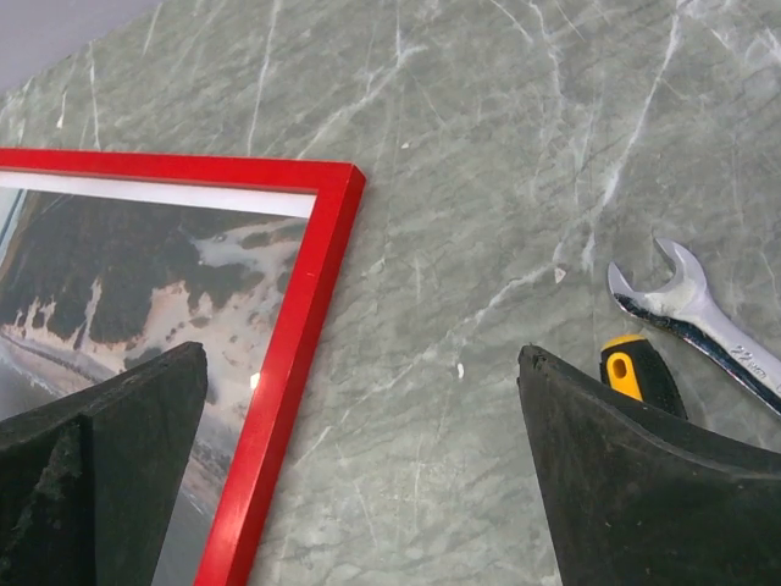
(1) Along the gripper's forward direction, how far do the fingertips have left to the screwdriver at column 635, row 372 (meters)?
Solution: Estimated 0.04 m.
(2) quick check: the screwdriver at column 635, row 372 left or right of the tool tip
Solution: Right!
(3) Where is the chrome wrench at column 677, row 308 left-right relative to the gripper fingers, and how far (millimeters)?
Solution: 147 mm right to line up with the chrome wrench at column 677, row 308.
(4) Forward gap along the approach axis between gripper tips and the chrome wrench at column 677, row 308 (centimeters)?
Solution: Roughly 7 cm ahead of the tips.
